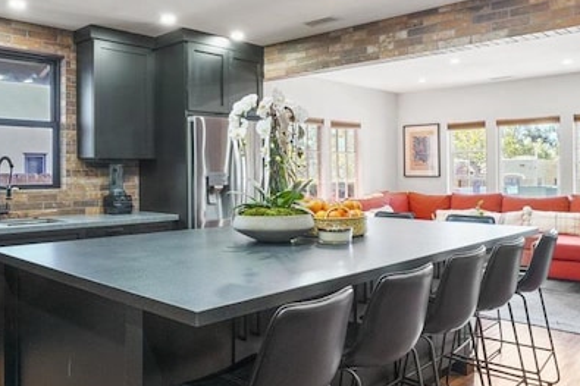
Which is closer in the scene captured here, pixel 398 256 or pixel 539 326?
pixel 398 256

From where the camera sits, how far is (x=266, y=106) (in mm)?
2653

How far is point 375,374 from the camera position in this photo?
278 centimetres

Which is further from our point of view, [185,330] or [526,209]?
[526,209]

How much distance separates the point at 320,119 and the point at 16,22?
406cm

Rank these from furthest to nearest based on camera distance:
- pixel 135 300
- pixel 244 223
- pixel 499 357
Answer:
pixel 499 357 > pixel 244 223 > pixel 135 300

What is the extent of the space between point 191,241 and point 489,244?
1536 mm

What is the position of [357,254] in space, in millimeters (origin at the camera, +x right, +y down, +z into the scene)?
(286, 262, 2349)

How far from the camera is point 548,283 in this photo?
20.2 feet

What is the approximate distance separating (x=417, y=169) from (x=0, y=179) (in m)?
6.23

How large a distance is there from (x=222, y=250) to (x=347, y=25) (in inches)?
115

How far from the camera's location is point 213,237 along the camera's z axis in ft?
9.78

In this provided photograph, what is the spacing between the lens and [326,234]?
265 cm

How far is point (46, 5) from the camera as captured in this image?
12.9 ft

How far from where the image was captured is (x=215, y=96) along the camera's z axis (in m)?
4.98

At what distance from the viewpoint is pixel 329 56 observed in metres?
4.96

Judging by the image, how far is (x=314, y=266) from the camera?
208 cm

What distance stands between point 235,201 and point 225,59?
1.35 meters

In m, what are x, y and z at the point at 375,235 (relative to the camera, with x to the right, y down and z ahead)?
(0.46, 0.23, 3.01)

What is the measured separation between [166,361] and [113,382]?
0.24 m

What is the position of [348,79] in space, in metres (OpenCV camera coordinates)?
(0.80, -1.56, 7.48)

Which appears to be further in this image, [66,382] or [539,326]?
[539,326]

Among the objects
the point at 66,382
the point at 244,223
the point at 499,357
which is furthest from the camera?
the point at 499,357
